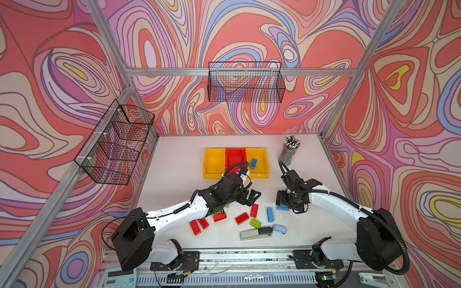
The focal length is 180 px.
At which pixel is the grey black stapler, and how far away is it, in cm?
(260, 232), 77.5 cm
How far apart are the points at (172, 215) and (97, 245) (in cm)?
51.2
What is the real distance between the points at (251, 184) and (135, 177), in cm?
72.7
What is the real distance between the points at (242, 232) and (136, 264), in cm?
47.8
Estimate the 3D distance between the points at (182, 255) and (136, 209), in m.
0.333
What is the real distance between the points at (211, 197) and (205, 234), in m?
0.335
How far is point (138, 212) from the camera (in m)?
0.448
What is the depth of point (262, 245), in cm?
79.0
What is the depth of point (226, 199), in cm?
63.2
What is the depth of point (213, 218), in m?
0.842
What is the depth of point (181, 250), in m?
0.685
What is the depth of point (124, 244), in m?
0.431
